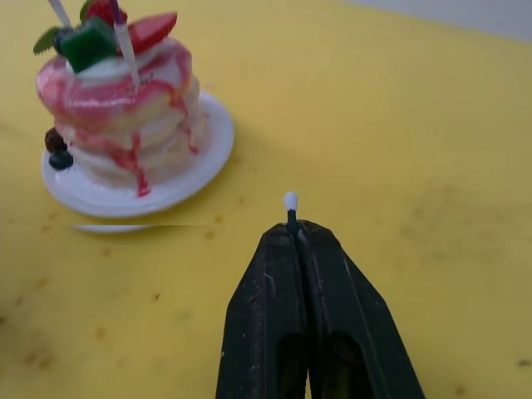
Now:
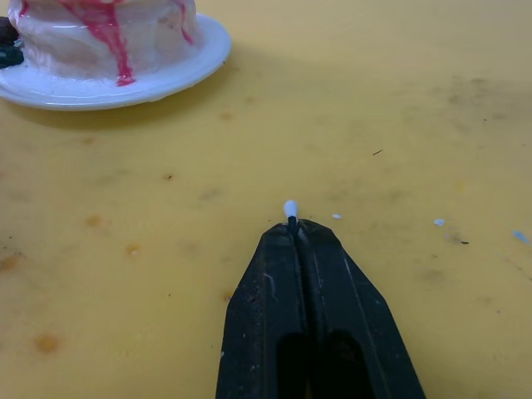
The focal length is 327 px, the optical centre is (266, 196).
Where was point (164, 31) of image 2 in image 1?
[173, 153]
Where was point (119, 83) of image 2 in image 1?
[138, 194]
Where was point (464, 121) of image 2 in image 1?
[419, 238]
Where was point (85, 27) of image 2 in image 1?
[113, 160]
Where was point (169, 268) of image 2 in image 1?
[157, 364]
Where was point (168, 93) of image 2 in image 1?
[174, 201]
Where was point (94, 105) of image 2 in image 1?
[119, 213]
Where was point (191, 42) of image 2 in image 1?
[197, 152]
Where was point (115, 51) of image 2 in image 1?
[136, 173]
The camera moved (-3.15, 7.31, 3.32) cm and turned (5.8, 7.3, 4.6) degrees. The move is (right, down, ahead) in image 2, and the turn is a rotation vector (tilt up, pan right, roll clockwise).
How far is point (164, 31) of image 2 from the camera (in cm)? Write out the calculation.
Same point in image 1: (173, 153)
Lens distortion: small
Without the rotation = (173, 153) rotated by (-5.8, -7.3, -4.6) degrees = (125, 195)
Disparity in y = 195 - 31 = 164 px
Pixels from centre = 195 - 196 = -1 px
Depth = (focal length · move down - pixels from centre · move ahead) / disparity = (327 · 7.31 - (-1) · 3.32) / 164 = (2390.37 - (-3.32)) / 164 = 2393.69 / 164 = 14.6 cm
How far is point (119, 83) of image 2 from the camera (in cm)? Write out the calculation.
Same point in image 1: (138, 194)
Lens distortion: small
Without the rotation = (138, 194) rotated by (-5.8, -7.3, -4.6) degrees = (88, 241)
Disparity in y = 241 - 83 = 158 px
Pixels from centre = 241 - 196 = 45 px
Depth = (focal length · move down - pixels from centre · move ahead) / disparity = (327 · 7.31 - 45 · 3.32) / 158 = (2390.37 - 149.4) / 158 = 2240.97 / 158 = 14.2 cm
